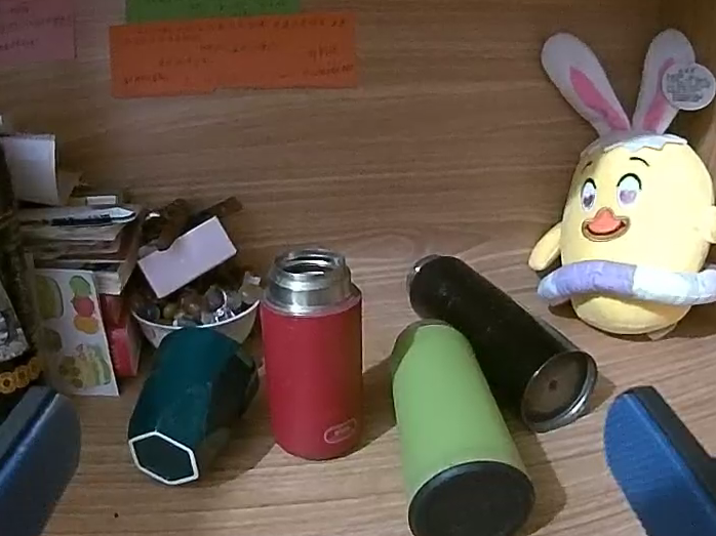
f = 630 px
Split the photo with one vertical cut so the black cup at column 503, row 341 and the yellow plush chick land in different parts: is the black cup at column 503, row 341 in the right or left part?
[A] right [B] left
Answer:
[B]
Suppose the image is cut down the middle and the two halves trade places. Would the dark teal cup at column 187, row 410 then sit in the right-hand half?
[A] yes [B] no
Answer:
[A]
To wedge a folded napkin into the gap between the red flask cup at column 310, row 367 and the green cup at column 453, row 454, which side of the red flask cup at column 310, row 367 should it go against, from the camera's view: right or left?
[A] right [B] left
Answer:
[A]
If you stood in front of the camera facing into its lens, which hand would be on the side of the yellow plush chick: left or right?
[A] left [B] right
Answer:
[A]
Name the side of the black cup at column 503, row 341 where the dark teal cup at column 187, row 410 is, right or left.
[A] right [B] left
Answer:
[B]
